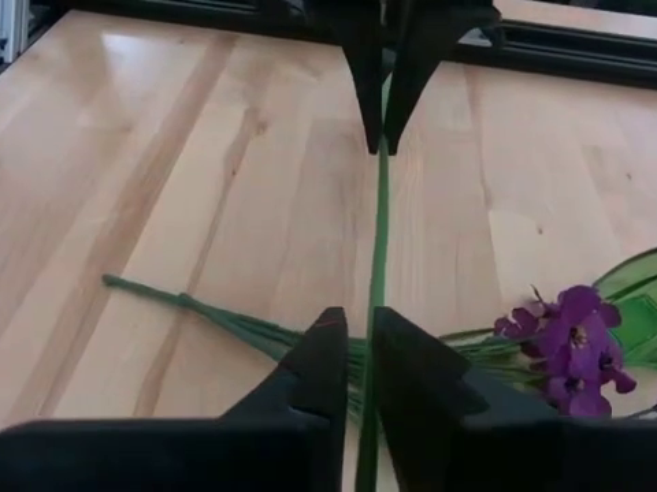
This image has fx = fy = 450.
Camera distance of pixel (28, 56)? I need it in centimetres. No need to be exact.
40 centimetres.
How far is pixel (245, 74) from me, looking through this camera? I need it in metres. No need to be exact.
0.41 metres.
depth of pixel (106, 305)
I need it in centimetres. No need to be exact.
25 centimetres.
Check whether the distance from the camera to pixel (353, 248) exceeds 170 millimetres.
Yes.
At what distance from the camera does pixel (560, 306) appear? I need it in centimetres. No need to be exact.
19 centimetres.
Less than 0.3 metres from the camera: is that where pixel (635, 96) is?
No.
